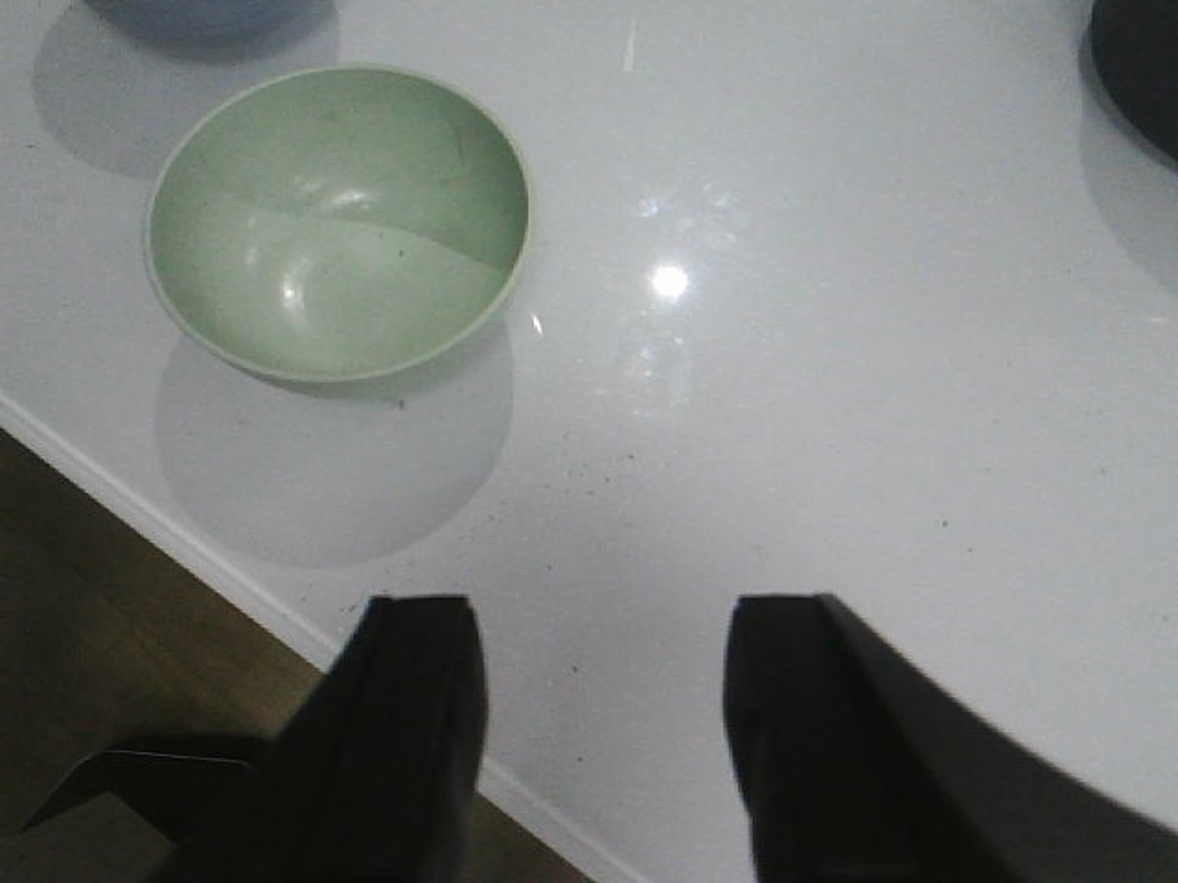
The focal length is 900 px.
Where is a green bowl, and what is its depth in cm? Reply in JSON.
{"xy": [337, 221], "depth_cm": 37.3}
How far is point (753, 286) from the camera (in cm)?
37.7
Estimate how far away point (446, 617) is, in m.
0.105
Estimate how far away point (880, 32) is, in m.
0.436
